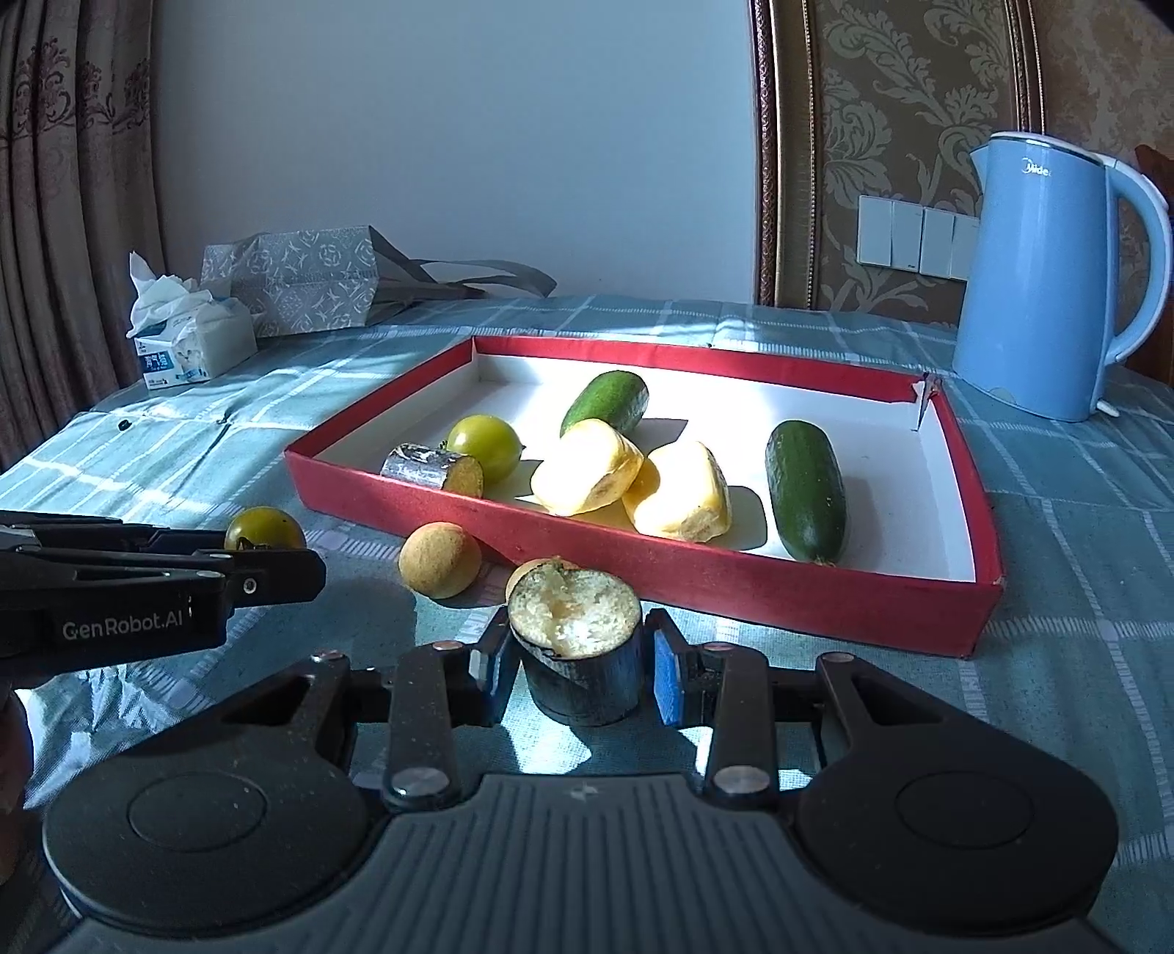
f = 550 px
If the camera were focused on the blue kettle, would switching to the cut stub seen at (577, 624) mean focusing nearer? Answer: Yes.
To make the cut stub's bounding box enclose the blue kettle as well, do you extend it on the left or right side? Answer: Right.
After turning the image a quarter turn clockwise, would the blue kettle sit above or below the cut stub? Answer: Below.
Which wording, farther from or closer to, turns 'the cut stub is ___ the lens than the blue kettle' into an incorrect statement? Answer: Farther from.
